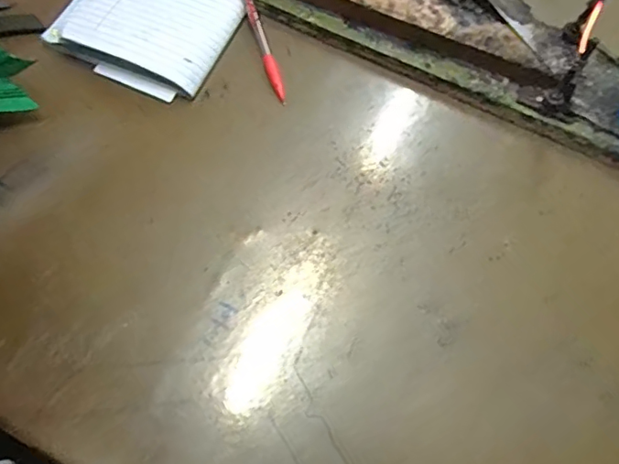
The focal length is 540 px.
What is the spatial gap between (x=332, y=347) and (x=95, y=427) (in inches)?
6.49

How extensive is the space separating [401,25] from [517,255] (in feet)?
0.715

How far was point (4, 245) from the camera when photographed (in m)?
0.410

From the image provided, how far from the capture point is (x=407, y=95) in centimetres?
46.8

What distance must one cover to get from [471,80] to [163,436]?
0.367 m

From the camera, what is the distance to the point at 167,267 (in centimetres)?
41.0

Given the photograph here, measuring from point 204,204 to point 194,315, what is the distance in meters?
0.087

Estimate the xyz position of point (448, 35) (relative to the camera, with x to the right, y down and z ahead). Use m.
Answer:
(0.119, -0.170, 0.450)

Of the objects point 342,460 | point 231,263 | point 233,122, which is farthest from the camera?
point 233,122

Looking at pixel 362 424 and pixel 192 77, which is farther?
pixel 192 77

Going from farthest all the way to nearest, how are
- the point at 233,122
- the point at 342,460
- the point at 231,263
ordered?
the point at 233,122
the point at 231,263
the point at 342,460

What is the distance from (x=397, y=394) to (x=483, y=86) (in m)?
0.265

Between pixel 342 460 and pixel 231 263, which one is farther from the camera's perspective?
pixel 231 263

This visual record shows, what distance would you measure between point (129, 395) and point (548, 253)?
1.065 feet

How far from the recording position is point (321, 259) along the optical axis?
0.415 metres

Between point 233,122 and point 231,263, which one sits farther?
point 233,122

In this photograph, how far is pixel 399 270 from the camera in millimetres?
415

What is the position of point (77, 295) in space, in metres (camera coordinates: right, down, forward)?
(-0.168, 0.044, 0.398)

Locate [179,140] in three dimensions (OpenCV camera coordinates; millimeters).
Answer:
(-109, -77, 445)

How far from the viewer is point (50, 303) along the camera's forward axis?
395 millimetres

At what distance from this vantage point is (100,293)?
1.313 feet

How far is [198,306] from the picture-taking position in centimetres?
40.0

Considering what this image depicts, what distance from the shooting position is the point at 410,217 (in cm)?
42.9
